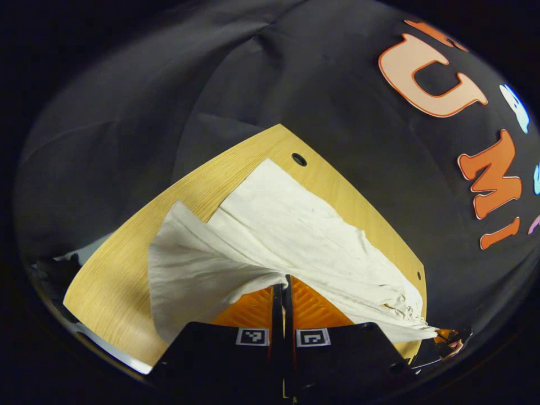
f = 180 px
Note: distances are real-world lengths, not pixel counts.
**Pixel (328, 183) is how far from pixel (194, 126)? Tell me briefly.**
Straight-line distance, pixel (194, 126) to pixel (328, 183): 481 mm.

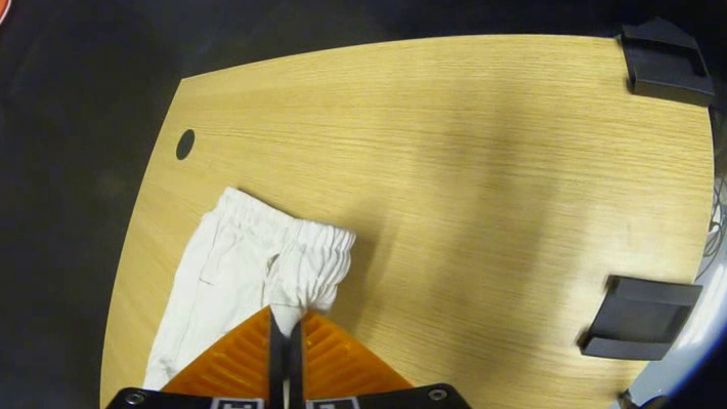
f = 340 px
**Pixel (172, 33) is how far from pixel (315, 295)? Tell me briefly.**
Straight-line distance, pixel (315, 295) to pixel (172, 33): 639 mm.

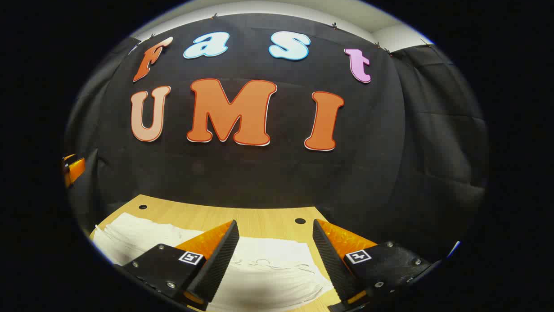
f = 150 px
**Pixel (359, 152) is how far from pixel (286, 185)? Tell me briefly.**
Straight-line distance, pixel (286, 185) to pixel (359, 152): 459 mm.

